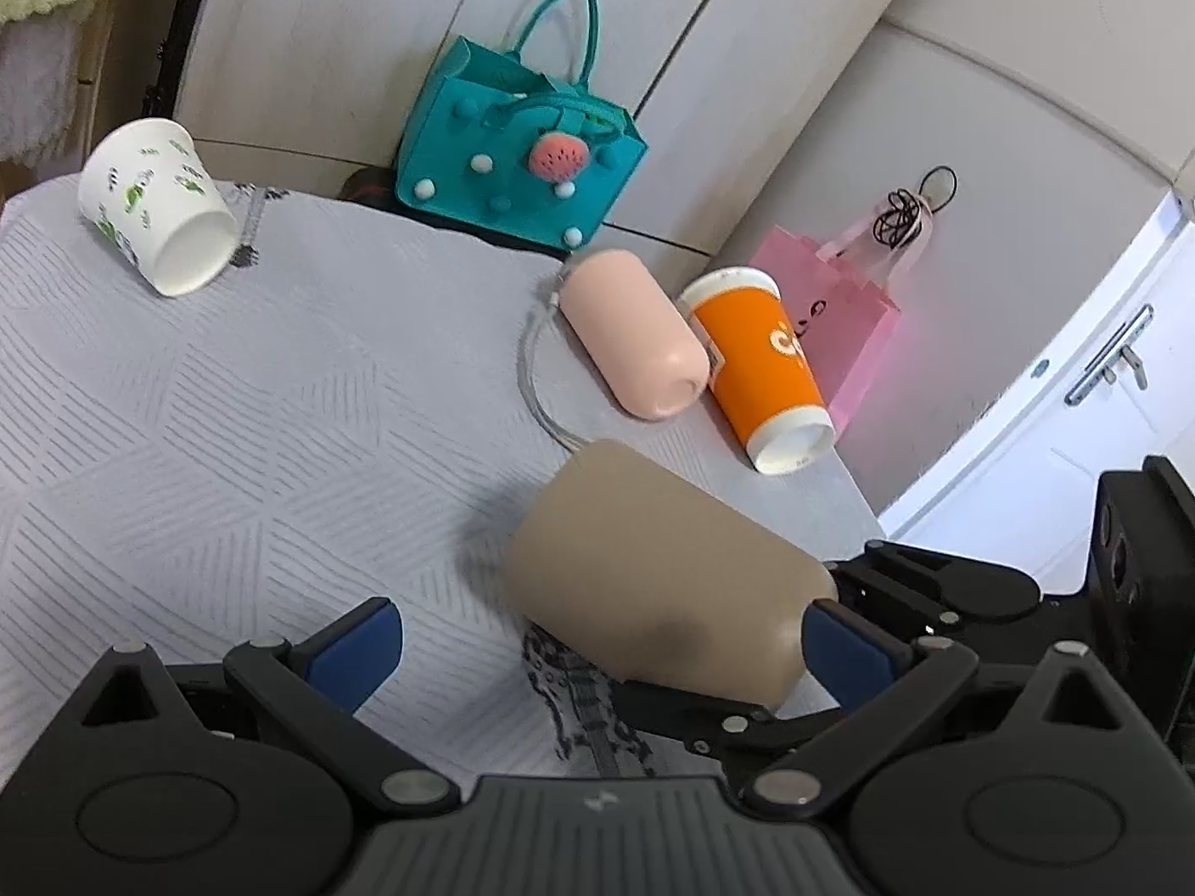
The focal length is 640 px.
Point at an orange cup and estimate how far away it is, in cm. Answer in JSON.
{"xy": [765, 389], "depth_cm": 39.8}
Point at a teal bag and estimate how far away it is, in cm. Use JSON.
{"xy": [506, 148], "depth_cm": 71.6}
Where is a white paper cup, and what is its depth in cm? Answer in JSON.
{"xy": [148, 190], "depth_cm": 22.1}
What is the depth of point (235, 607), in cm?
18.4
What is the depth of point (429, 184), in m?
0.74
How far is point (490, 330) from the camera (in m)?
0.37
